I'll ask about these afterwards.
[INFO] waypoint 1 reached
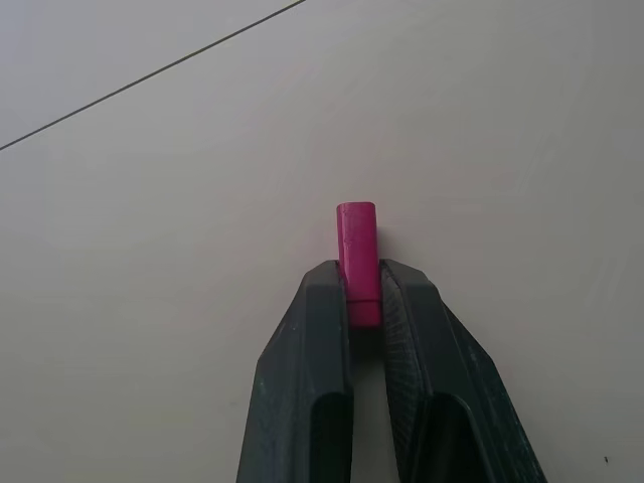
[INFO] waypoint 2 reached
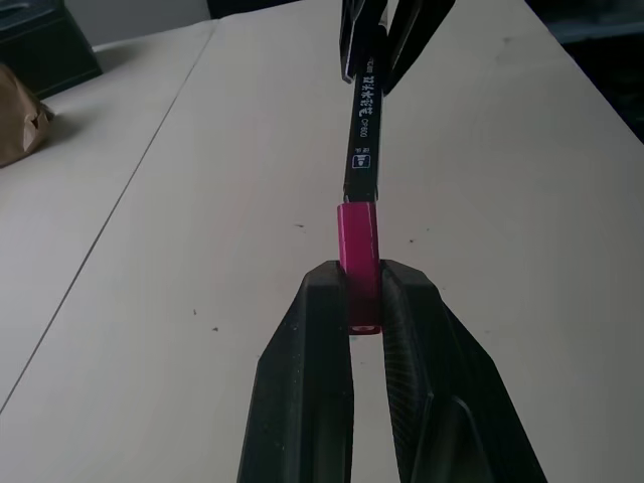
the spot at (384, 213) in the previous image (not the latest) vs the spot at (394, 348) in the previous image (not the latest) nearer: the spot at (394, 348) in the previous image (not the latest)
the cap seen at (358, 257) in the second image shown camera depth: 0.10 m
